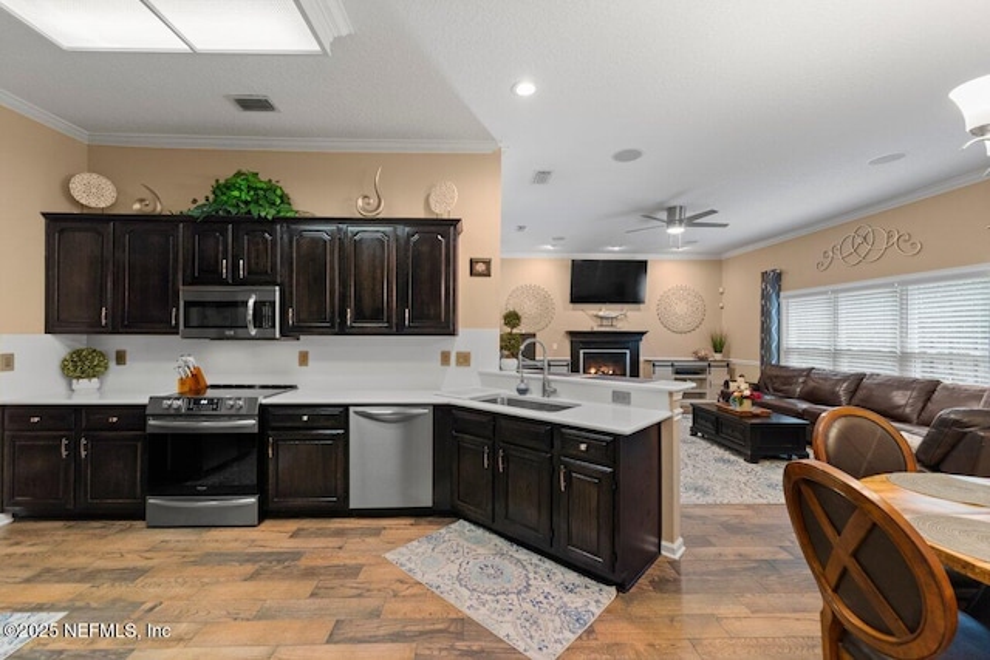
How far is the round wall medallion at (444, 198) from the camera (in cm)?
356.4
